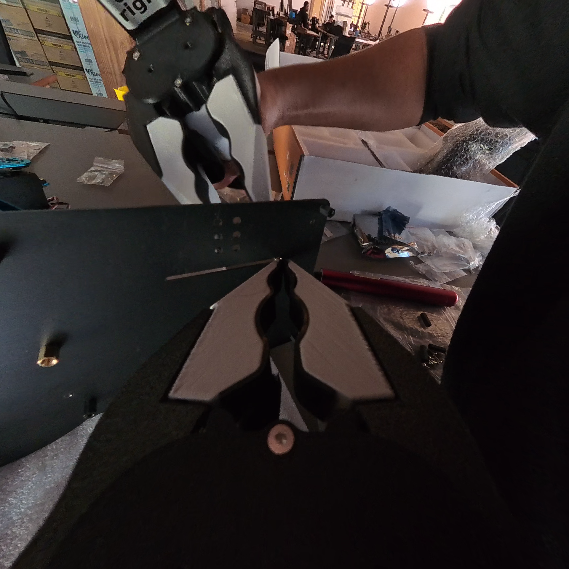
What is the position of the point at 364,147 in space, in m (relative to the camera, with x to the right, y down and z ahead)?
(0.129, -0.220, 0.383)

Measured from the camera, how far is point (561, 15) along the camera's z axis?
0.577ft

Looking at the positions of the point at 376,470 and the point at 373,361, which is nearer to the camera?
the point at 376,470

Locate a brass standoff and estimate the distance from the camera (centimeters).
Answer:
(47, 354), 10.9 centimeters

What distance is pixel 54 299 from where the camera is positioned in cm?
10.2

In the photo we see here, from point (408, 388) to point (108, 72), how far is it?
2.903m

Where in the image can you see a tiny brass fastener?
(279, 259)

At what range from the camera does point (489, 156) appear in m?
0.372

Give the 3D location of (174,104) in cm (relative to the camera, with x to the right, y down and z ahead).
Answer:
(-7.8, -12.7, 16.9)

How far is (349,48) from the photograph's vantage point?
4189 mm

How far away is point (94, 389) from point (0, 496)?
66 mm

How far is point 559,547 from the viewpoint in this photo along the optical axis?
12.5 centimetres

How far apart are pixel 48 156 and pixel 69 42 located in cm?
423.1

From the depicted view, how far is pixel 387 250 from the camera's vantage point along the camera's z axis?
0.313 meters

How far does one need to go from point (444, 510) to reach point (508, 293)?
0.191 m

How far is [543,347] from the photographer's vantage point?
14.9 cm

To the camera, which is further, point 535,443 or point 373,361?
point 535,443

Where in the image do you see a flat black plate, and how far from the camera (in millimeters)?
(123, 277), 112 millimeters

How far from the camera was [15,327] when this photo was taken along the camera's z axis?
10.1cm

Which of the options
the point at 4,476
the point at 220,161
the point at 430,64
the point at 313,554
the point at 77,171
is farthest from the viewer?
the point at 77,171
